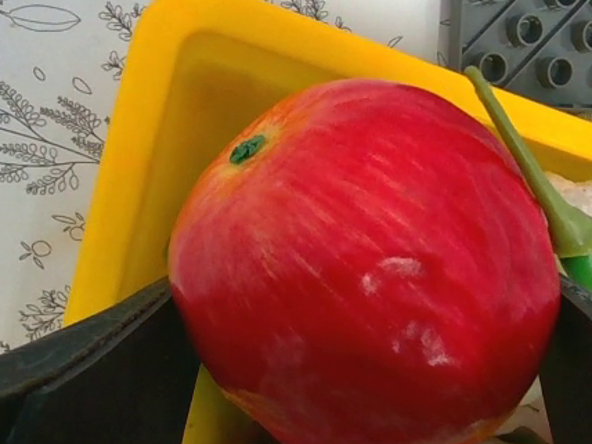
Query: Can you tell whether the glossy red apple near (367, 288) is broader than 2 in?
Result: Yes.
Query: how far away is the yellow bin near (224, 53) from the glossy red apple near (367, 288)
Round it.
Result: About 4 in.
